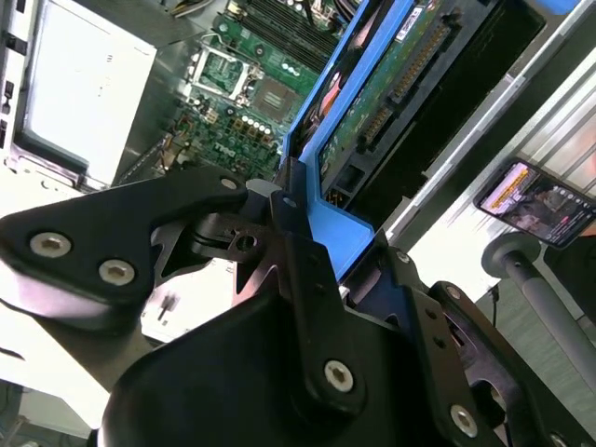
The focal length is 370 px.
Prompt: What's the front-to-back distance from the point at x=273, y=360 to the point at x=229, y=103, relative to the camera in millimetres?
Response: 352 millimeters

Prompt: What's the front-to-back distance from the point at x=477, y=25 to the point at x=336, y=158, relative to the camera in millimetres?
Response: 35 millimeters

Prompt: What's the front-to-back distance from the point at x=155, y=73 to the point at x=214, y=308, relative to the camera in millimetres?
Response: 326 millimeters

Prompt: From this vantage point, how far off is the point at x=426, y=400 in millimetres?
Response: 70 millimeters

